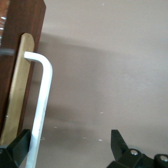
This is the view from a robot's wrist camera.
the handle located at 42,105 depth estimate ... 5.5 inches
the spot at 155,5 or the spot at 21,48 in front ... the spot at 21,48
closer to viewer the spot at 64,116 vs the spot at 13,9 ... the spot at 13,9
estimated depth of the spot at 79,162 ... 10.9 inches
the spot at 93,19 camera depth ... 11.9 inches
